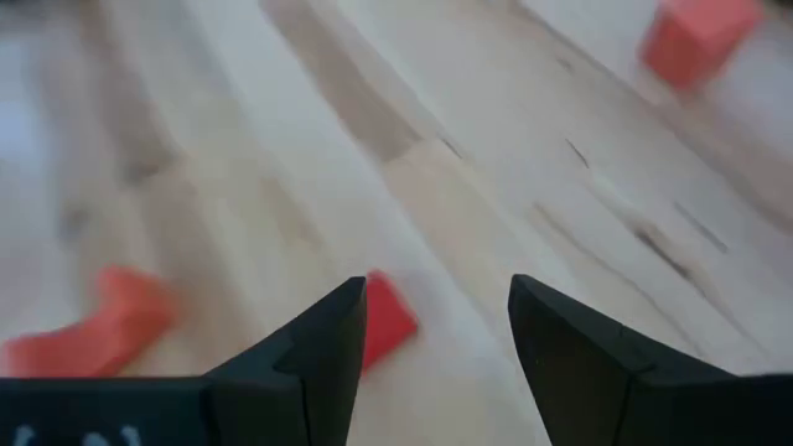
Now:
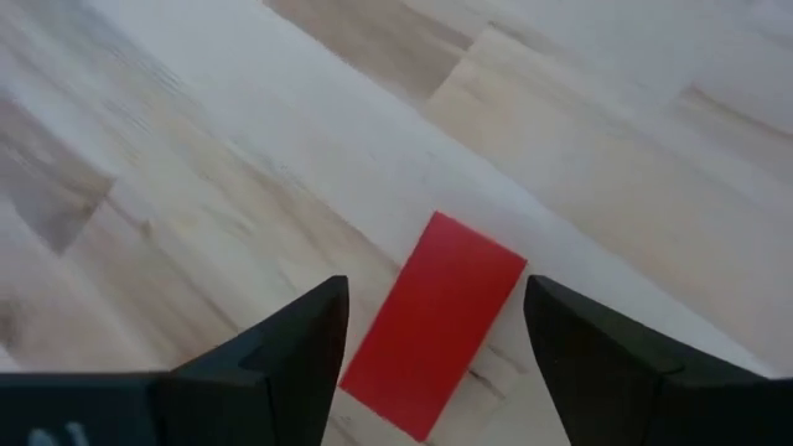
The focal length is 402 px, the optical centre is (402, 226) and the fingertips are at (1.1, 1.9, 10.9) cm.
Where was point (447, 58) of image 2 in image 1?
[405, 145]
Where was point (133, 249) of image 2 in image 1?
[177, 202]
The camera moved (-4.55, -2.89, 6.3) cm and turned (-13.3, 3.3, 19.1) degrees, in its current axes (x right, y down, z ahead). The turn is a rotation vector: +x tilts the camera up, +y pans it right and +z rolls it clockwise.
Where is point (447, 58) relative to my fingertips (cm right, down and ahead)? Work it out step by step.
In image 1: (405, 145)
Lens distortion: small
With the camera's turn undone = (405, 145) rotated by (13.3, -3.3, -19.1) degrees = (336, 50)
Parallax in x = 336 - 447 = -111 px
Pixels from centre = 336 - 402 = -66 px
Depth = (focal length * move right - pixels from centre * move ahead) / parallax = (402 * (-4.55) - (-66) * 6.3) / (-111) = (-1829.1 - (-415.8)) / (-111) = -1413.3 / (-111) = 12.7 cm
Right of the camera = (x - centre x) * depth / focal length = (447 - 402) * 12.7 / 402 = 1.4 cm
Down from the camera = (y - centre y) * depth / focal length = (58 - 226) * 12.7 / 402 = -5.3 cm
Offset = (right, down, depth) - fingertips = (1.4, -5.3, 12.7) - (1.1, 1.9, 10.9) = (0.3, -7.2, 1.8) cm
Is that point where the fingertips would close? no
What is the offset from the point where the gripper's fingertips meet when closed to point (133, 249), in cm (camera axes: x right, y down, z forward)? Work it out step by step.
In image 1: (177, 202)
Lens distortion: small
With the camera's turn undone = (177, 202) rotated by (13.3, -3.3, -19.1) degrees = (130, 190)
Parallax in y = 190 - 249 = -59 px
Pixels from centre = 190 - 226 = -36 px
Depth = (focal length * move down - pixels from centre * move ahead) / parallax = (402 * (-2.89) - (-36) * 6.3) / (-59) = (-1161.78 - (-226.8)) / (-59) = -934.98 / (-59) = 15.8 cm
Right of the camera = (x - centre x) * depth / focal length = (133 - 402) * 15.8 / 402 = -10.6 cm
Down from the camera = (y - centre y) * depth / focal length = (249 - 226) * 15.8 / 402 = 0.9 cm
Offset = (right, down, depth) - fingertips = (-10.6, 0.9, 15.8) - (1.1, 1.9, 10.9) = (-11.7, -1.0, 4.9) cm
Is that point where the fingertips would close? no
